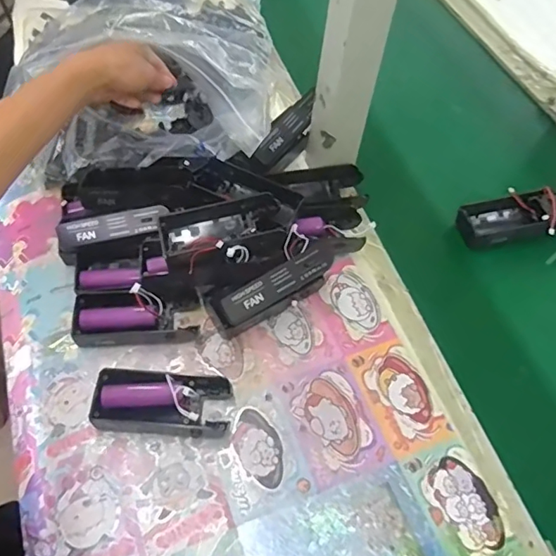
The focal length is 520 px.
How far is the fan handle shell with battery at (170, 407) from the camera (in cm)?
42.3
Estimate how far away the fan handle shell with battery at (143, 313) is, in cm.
46.5
